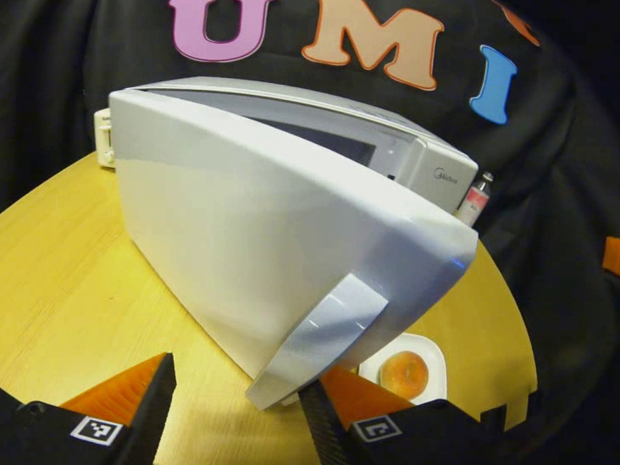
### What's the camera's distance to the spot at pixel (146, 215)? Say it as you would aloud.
Twenty-three centimetres

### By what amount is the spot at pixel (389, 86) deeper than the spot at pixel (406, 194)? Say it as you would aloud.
Fifty centimetres

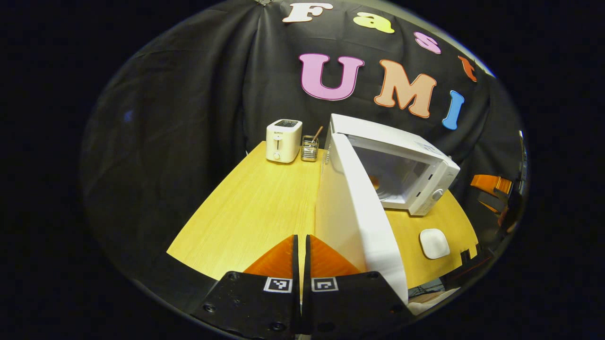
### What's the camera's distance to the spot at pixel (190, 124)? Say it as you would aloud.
Forty-two centimetres

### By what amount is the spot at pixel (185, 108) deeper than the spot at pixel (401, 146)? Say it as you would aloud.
Eight centimetres

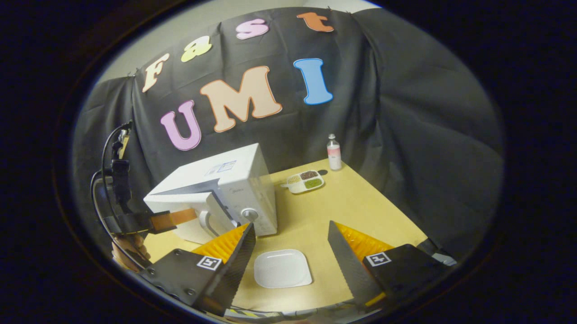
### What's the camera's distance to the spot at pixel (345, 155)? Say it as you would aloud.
Seventy-eight centimetres

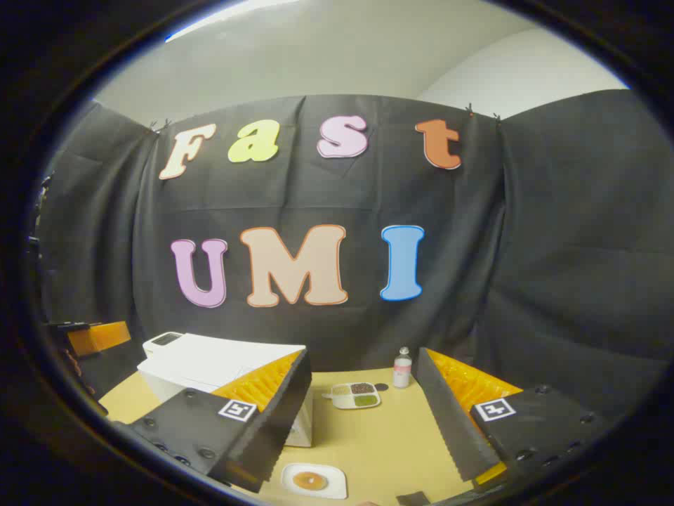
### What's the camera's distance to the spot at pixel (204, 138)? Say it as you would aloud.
Seventy-one centimetres

